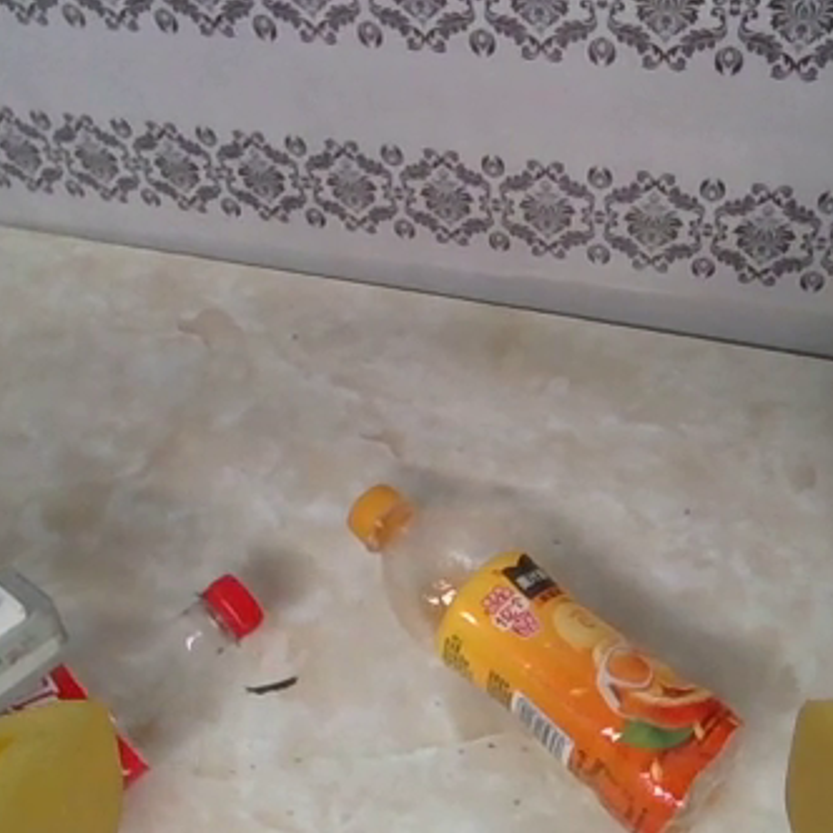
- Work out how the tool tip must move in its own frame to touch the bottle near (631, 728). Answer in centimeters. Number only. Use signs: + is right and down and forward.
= [7.1, 21.8, 21.7]
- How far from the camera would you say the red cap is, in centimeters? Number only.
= 46.3
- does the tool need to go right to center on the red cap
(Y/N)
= N
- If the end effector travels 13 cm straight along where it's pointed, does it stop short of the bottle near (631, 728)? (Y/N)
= Y
